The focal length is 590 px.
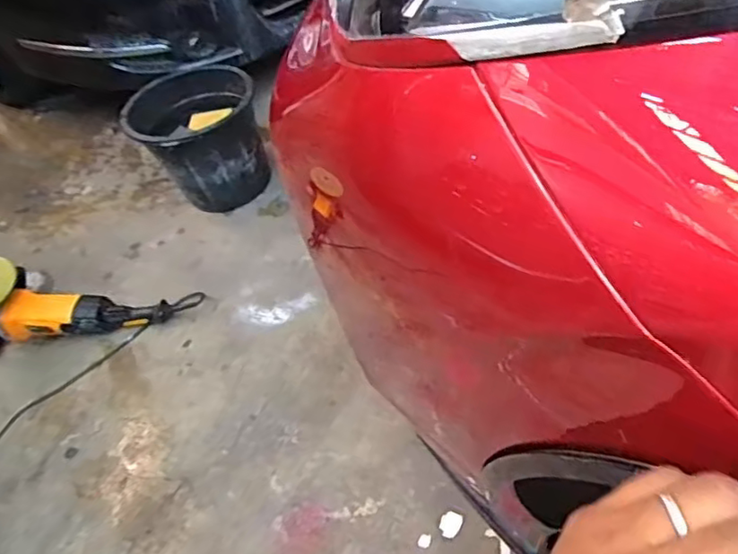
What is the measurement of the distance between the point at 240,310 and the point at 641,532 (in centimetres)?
127.6

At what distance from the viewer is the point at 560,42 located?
216mm

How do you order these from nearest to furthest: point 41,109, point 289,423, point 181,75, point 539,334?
point 539,334, point 289,423, point 181,75, point 41,109

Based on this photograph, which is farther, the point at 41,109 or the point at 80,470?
the point at 41,109

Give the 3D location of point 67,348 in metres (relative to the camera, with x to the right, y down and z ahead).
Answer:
(-0.618, 0.136, 1.404)

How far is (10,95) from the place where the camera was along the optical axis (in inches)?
75.75

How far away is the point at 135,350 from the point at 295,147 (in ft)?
2.959

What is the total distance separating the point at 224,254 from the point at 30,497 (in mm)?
598

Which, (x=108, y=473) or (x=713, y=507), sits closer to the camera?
(x=713, y=507)

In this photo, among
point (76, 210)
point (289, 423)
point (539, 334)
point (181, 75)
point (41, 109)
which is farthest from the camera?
point (41, 109)

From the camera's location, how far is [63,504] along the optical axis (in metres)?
1.221

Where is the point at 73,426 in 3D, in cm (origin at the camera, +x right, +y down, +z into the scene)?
(-55.9, 27.7, 132.0)

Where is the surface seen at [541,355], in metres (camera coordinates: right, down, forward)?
(0.254, 0.109, 0.845)

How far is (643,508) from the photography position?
0.209 m

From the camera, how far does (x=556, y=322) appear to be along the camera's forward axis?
2.755ft

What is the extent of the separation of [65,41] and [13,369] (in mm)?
903

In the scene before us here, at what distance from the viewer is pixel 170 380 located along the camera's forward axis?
4.371ft

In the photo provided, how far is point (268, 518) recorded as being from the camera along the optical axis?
3.641ft

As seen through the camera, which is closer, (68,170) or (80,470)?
(80,470)

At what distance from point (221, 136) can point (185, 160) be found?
0.350 ft

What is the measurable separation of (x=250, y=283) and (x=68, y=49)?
0.893 m

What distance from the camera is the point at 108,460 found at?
1.236m

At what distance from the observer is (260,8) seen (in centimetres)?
175.8
